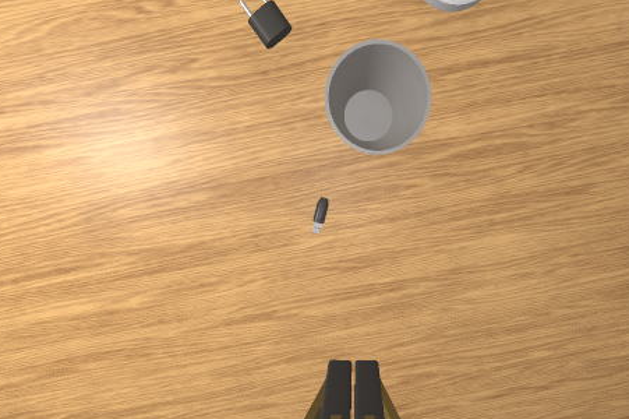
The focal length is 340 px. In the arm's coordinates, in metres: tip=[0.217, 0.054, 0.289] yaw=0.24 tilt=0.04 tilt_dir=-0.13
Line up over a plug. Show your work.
Plug: at (320, 214)
Spot straight below the gripper: (345, 221)
Error right in the picture ≈ -0.028 m
Error up in the picture ≈ 0.010 m
Picture right, in the arm's axes = (cos(yaw), sin(yaw)) = (cos(0.24), sin(0.24)) = (0.971, 0.238)
Picture up, in the arm's axes = (-sin(yaw), cos(yaw)) = (-0.238, 0.971)
Move = error right * picture right + error up * picture up = -0.028 * (0.971, 0.238) + 0.010 * (-0.238, 0.971) = (-0.030, 0.003) m
Goal = tip + move = (0.217, 0.054) + (-0.030, 0.003) = (0.187, 0.057) m
Distance to move = sqrt((-0.030)^2 + 0.003^2) = 0.030 m
Lined up to begin with (within 0.02 m)? 0.030 >= 0.02, so no
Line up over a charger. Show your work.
Charger: at (268, 21)
Spot straight below the gripper: (345, 221)
Error right in the picture ≈ -0.075 m
Error up in the picture ≈ 0.195 m
Picture right, in the arm's axes = (cos(yaw), sin(yaw)) = (cos(0.24), sin(0.24)) = (0.971, 0.238)
Picture up, in the arm's axes = (-sin(yaw), cos(yaw)) = (-0.238, 0.971)
Move = error right * picture right + error up * picture up = -0.075 * (0.971, 0.238) + 0.195 * (-0.238, 0.971) = (-0.119, 0.171) m
Goal = tip + move = (0.217, 0.054) + (-0.119, 0.171) = (0.098, 0.225) m
Distance to move = sqrt((-0.119)^2 + 0.171^2) = 0.208 m
Lined up to begin with (within 0.02 m)? 0.208 >= 0.02, so no
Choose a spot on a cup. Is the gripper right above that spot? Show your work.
Cup: at (378, 97)
Spot straight below the gripper: (345, 221)
Error right in the picture ≈ 0.034 m
Error up in the picture ≈ 0.133 m
Picture right, in the arm's axes = (cos(yaw), sin(yaw)) = (cos(0.24), sin(0.24)) = (0.971, 0.238)
Picture up, in the arm's axes = (-sin(yaw), cos(yaw)) = (-0.238, 0.971)
Move = error right * picture right + error up * picture up = 0.034 * (0.971, 0.238) + 0.133 * (-0.238, 0.971) = (0.001, 0.137) m
Goal = tip + move = (0.217, 0.054) + (0.001, 0.137) = (0.218, 0.191) m
Distance to move = sqrt(0.001^2 + 0.137^2) = 0.137 m
Lined up (within 0.02 m)? 0.137 >= 0.02, so no
